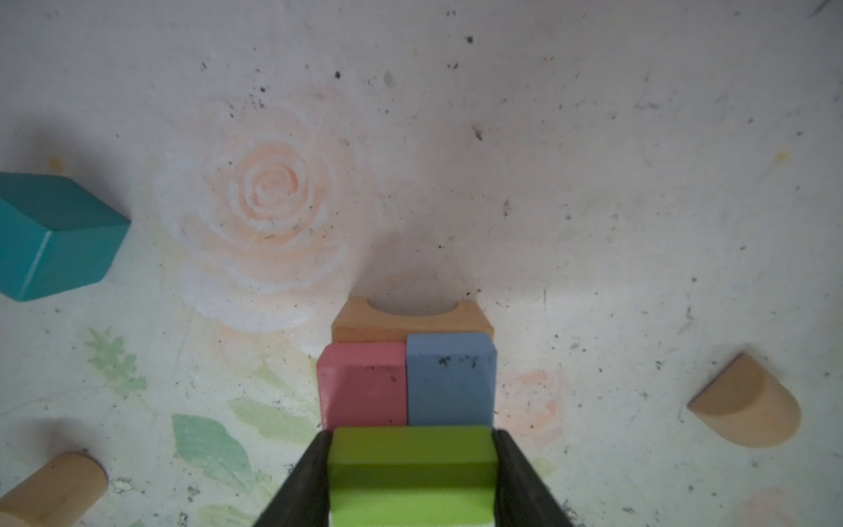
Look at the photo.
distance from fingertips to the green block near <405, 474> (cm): 1
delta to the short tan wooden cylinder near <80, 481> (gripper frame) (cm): left by 16, down by 6, forward by 3
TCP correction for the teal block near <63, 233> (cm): left by 12, up by 6
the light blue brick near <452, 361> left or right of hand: right
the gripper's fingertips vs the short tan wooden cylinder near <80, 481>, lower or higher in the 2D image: higher
